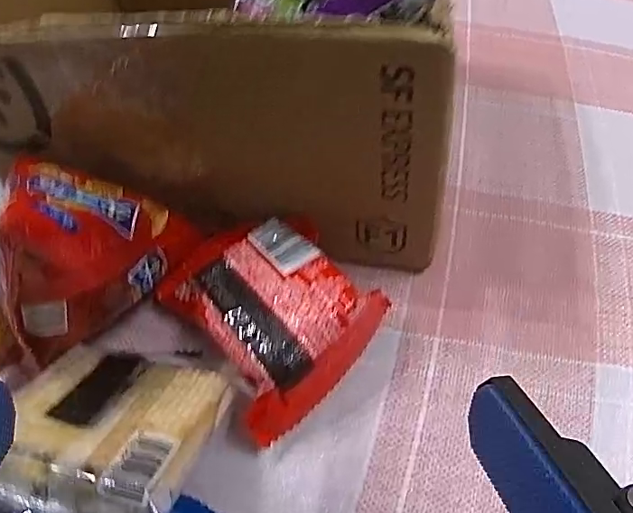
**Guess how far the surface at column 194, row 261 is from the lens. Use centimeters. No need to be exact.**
18

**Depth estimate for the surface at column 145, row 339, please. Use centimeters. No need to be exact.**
19

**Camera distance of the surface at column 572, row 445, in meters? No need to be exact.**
0.08

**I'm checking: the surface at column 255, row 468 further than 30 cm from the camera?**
no

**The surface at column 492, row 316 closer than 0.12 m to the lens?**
no

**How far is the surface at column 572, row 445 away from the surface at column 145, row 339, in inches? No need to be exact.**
6

